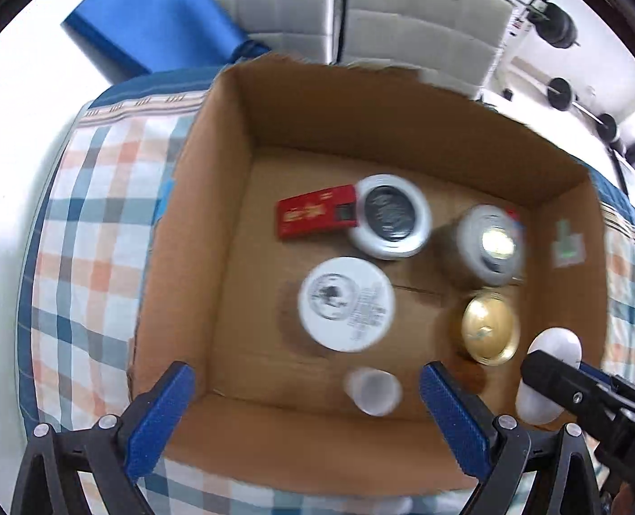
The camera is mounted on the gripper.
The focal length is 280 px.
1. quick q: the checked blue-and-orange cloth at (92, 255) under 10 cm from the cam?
Nope
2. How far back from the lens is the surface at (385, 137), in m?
0.222 m
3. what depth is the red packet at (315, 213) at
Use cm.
21.6 cm
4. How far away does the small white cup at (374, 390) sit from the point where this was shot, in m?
0.175 m
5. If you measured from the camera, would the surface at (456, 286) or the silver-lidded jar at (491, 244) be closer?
The silver-lidded jar at (491, 244)
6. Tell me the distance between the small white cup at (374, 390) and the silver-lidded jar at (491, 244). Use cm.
14.2 cm
